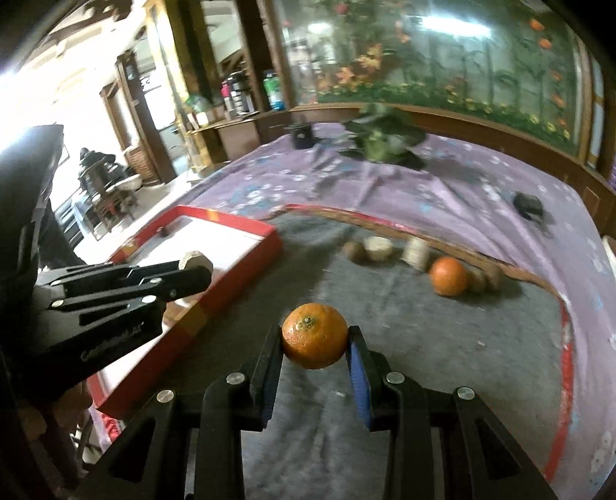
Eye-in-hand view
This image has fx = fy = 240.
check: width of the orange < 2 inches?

Yes

